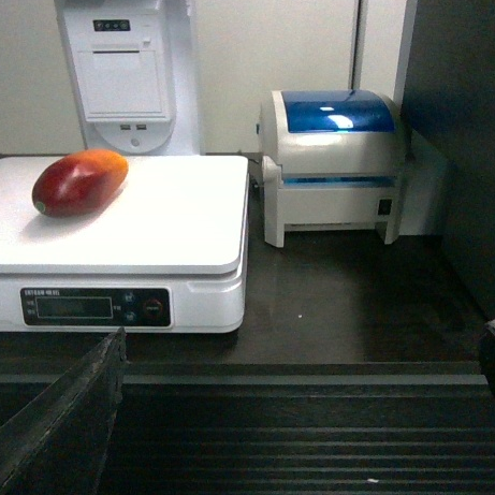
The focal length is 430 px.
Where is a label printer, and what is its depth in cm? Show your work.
Pixel: (334, 165)
Endpoints: (258, 169), (405, 167)
Apparent span = sqrt((405 - 258)^2 + (169 - 167)^2) = 147 px
Real span: about 17.4 cm
Depth = focal length * real span / apparent span = 430 * 17.4 / 147 = 50.9 cm
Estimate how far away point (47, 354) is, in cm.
38.8
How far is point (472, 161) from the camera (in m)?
0.33
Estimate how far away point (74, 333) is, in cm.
40.7
